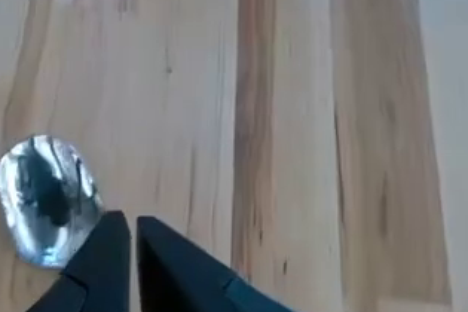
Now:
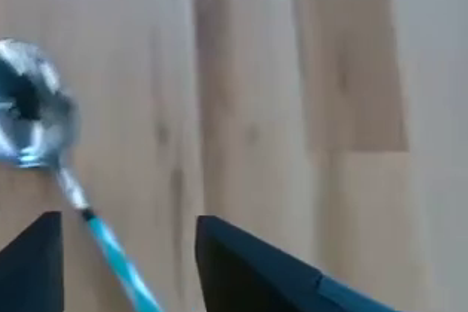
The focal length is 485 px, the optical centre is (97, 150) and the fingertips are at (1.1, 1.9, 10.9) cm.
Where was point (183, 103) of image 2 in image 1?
[217, 226]
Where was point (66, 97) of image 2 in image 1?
[96, 202]
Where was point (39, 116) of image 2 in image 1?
[68, 218]
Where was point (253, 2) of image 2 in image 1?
[295, 134]
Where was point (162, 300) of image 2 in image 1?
out of view
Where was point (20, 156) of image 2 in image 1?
[42, 255]
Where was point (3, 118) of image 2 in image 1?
[31, 214]
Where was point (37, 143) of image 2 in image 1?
[61, 244]
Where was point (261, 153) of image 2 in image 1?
[294, 287]
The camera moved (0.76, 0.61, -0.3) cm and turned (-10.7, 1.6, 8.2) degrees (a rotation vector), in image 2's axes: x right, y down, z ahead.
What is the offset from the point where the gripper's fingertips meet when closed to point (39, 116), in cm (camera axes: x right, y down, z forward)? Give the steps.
Same point in image 1: (68, 218)
Lens distortion: small
With the camera's turn undone = (68, 218) rotated by (10.7, -1.6, -8.2) degrees = (58, 132)
Shift in x = 58 - 39 = 19 px
Pixels from centre = 58 - 97 = -39 px
Depth = (focal length * move right - pixels from centre * move ahead) / shift = (485 * 0.76 - (-39) * (-0.3)) / 19 = (368.6 - 11.7) / 19 = 356.9 / 19 = 18.8 cm
Right of the camera = (x - centre x) * depth / focal length = (39 - 97) * 18.8 / 485 = -2.2 cm
Down from the camera = (y - centre y) * depth / focal length = (116 - 150) * 18.8 / 485 = -1.3 cm
Offset = (right, down, depth) - fingertips = (-2.2, -1.3, 18.8) - (1.1, 1.9, 10.9) = (-3.3, -3.2, 7.9) cm
Between the fingers? no
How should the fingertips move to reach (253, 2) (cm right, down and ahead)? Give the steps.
Same point in image 1: (295, 134)
Lens distortion: small
With the camera's turn undone = (295, 134) rotated by (10.7, -1.6, -8.2) degrees = (274, 15)
Shift in x = 274 - 253 = 21 px
Pixels from centre = 274 - 97 = 177 px
Depth = (focal length * move right - pixels from centre * move ahead) / shift = (485 * 0.76 - 177 * (-0.3)) / 21 = (368.6 - (-53.1)) / 21 = 421.7 / 21 = 20.1 cm
Right of the camera = (x - centre x) * depth / focal length = (253 - 97) * 20.1 / 485 = 6.5 cm
Down from the camera = (y - centre y) * depth / focal length = (2 - 150) * 20.1 / 485 = -6.1 cm
Offset = (right, down, depth) - fingertips = (6.5, -6.1, 20.1) - (1.1, 1.9, 10.9) = (5.4, -8.0, 9.2) cm
Between the fingers? no
